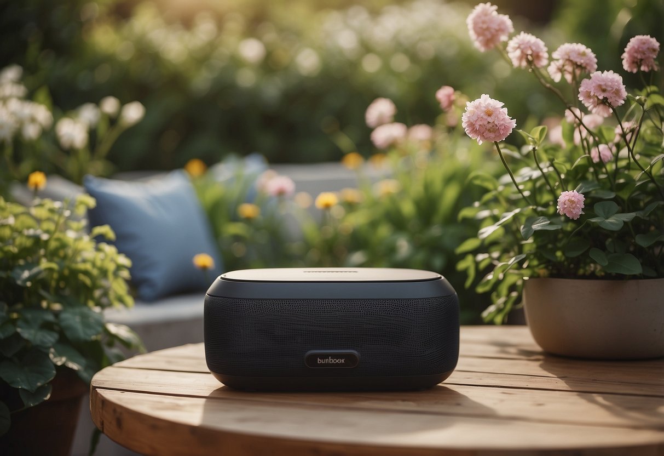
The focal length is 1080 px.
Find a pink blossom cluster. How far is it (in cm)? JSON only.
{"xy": [486, 120], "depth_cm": 95.7}
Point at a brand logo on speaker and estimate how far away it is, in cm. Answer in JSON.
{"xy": [331, 359], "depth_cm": 95.2}
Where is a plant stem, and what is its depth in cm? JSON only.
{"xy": [511, 174], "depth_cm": 100.9}
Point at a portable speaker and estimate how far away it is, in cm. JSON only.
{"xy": [332, 330], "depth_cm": 95.4}
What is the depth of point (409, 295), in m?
0.962
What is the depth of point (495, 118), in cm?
95.5
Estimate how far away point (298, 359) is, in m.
0.953
